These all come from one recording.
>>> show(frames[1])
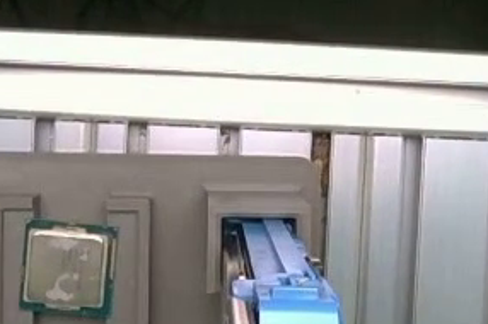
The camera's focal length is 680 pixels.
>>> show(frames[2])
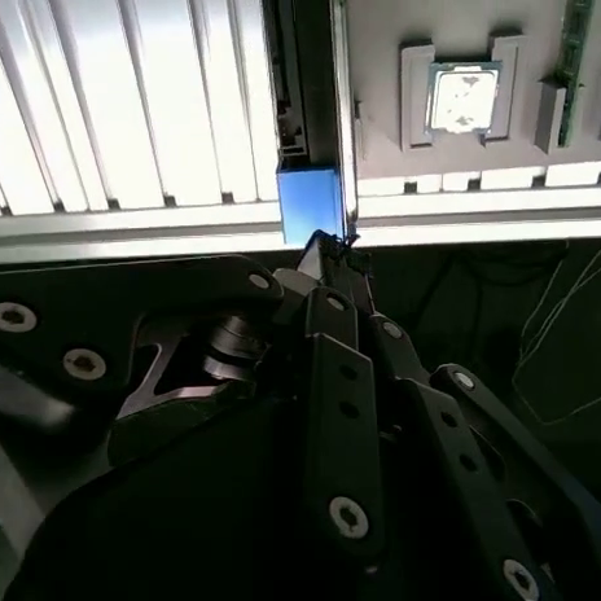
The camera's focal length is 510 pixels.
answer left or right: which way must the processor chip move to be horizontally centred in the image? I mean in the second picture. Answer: left
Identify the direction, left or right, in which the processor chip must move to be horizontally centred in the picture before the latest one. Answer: right
